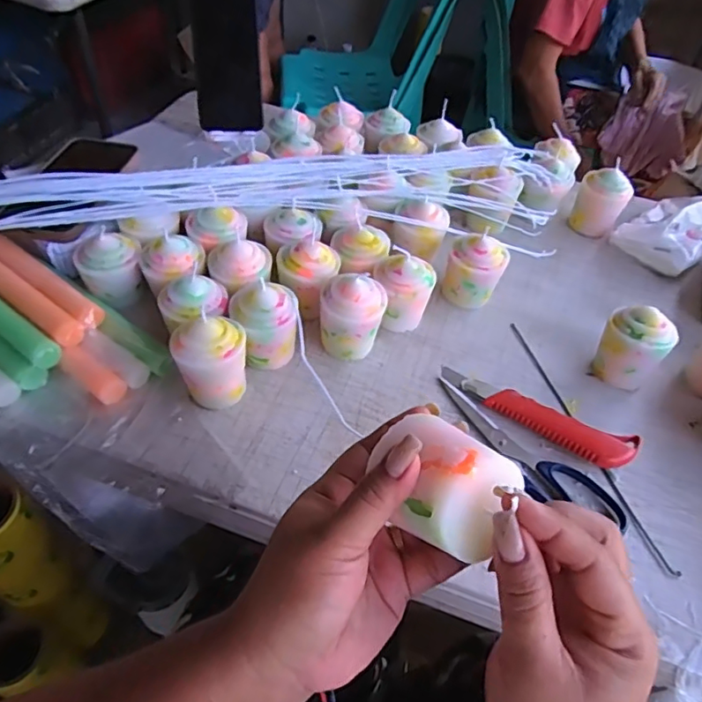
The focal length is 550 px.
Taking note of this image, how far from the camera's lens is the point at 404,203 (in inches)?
22.51

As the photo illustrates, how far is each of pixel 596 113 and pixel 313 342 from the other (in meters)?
1.191

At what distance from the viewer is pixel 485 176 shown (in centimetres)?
60.9

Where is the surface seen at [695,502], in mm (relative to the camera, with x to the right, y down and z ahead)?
(277, 122, 441)

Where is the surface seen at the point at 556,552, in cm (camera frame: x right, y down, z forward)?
(8.4, 8.3, 22.5)

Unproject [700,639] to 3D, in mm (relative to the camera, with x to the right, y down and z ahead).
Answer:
(234, 193, 367)

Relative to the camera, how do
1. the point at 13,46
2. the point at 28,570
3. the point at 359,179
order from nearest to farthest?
the point at 359,179 < the point at 28,570 < the point at 13,46

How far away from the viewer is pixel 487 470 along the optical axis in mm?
236

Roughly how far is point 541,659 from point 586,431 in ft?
0.883

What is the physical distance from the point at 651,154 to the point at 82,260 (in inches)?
53.49

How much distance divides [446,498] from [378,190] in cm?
41.5

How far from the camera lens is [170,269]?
0.483 m

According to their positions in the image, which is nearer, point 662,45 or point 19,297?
point 19,297

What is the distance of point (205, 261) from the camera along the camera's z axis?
0.503 m

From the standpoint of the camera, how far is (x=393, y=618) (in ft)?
0.871

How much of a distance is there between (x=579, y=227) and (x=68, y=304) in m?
0.566

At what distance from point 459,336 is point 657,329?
0.564 ft

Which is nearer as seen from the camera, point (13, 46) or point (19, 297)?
point (19, 297)

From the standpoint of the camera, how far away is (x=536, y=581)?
222 mm

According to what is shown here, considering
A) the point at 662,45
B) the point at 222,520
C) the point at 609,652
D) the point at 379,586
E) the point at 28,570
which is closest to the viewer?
the point at 609,652

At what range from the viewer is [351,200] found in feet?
1.861

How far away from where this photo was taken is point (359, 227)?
1.729 feet

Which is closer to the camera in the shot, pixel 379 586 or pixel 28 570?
pixel 379 586
